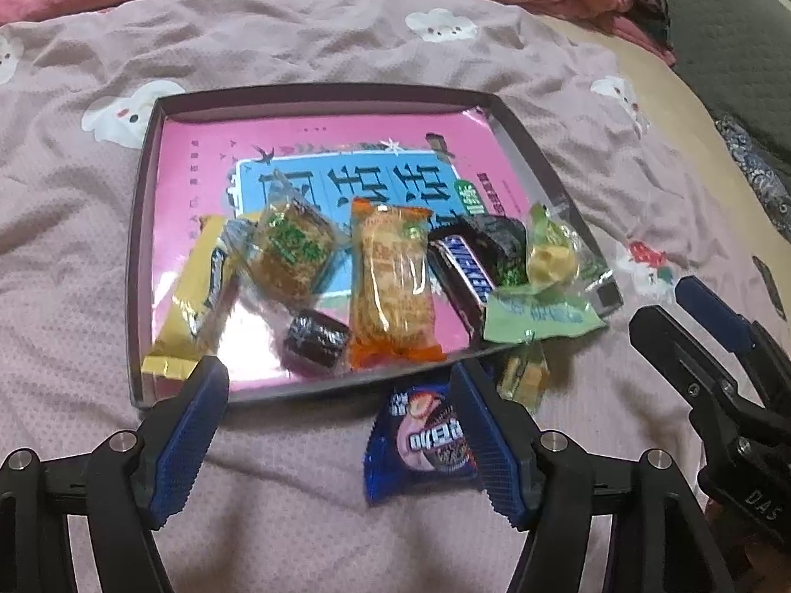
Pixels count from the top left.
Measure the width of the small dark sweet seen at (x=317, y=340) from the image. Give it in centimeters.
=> 2.9 cm
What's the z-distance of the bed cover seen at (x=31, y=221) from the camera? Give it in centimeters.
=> 20.0 cm
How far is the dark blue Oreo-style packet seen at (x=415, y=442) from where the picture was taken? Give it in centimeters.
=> 16.6 cm
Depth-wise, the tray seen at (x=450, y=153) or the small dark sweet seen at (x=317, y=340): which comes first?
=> The small dark sweet
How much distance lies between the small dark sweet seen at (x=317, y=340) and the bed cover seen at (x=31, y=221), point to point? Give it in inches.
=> 8.3 in
